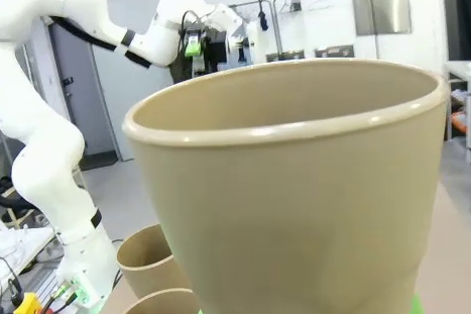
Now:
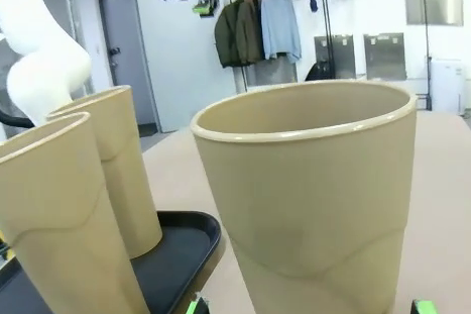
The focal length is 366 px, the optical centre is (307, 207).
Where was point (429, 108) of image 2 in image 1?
hidden
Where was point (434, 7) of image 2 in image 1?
[382, 17]
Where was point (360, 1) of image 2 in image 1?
[309, 16]
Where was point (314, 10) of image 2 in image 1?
[264, 29]
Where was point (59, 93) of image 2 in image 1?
[63, 179]
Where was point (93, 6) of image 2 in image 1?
[43, 36]
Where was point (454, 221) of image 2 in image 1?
[449, 294]
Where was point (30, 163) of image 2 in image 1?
out of view
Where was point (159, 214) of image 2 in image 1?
out of view
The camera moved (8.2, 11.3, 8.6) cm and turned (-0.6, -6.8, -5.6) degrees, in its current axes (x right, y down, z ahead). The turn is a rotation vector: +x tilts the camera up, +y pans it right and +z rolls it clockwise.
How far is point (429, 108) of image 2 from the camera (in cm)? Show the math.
Same point in image 1: hidden, so can't triangulate
Estimated depth ≈ 350.0 cm
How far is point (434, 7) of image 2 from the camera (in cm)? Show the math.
Same point in image 1: (382, 17)
Lens distortion: too large to triangulate
Estimated depth ≈ 302.3 cm
